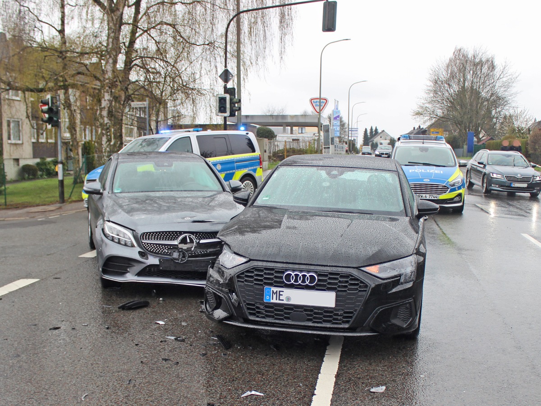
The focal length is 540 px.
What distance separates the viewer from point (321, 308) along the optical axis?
152 inches

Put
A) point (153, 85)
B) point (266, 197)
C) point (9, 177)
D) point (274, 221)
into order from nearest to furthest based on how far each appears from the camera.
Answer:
point (274, 221), point (266, 197), point (153, 85), point (9, 177)

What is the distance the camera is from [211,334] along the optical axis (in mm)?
4496

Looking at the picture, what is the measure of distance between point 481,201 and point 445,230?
6583 millimetres

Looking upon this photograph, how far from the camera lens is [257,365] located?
388 cm

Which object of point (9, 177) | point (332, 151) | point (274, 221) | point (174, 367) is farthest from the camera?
point (332, 151)

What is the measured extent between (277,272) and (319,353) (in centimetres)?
78

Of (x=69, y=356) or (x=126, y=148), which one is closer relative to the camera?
(x=69, y=356)

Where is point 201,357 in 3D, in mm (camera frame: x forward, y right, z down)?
(3992, -512, 1153)

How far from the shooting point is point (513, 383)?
3.64 m

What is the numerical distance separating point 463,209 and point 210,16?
40.1ft

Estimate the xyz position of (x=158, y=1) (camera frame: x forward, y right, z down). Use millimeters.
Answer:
(19641, -4121, -7392)

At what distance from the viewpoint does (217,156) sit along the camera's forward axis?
1365 centimetres

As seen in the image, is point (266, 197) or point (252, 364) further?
point (266, 197)

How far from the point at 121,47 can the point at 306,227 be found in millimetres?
17025

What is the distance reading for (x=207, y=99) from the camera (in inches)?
800

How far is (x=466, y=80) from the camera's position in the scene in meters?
62.7

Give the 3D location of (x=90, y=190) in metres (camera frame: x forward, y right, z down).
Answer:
(6.96, -2.34, -0.17)

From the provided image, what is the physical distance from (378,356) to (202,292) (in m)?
2.37

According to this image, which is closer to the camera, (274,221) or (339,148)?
(274,221)

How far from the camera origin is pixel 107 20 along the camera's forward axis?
1850cm

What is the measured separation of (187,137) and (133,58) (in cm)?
749

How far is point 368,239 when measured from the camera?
163 inches
